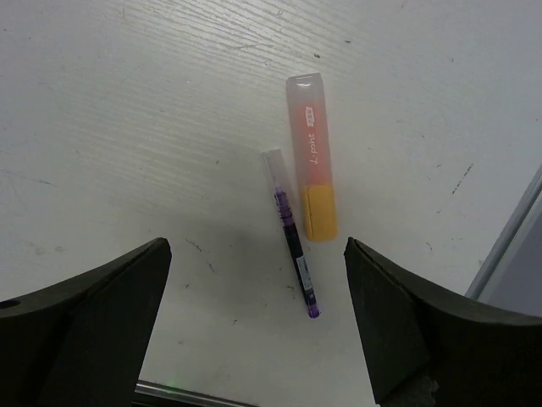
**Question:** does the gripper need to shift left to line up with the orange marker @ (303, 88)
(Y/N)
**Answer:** N

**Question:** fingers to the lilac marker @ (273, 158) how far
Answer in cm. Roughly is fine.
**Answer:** 10

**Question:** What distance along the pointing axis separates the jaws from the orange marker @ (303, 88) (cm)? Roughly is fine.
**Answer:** 12

